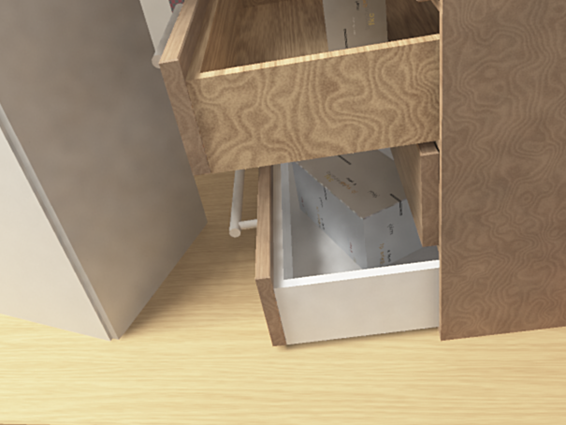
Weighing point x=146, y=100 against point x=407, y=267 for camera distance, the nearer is point x=407, y=267.
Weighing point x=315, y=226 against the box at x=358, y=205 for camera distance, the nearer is the box at x=358, y=205.
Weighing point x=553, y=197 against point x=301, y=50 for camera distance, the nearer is point x=553, y=197.
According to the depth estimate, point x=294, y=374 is 46 centimetres from the camera.
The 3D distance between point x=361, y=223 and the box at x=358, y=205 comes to 2 centimetres.
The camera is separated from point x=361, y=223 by 50 centimetres.
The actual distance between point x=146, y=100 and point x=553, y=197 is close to 35 centimetres.
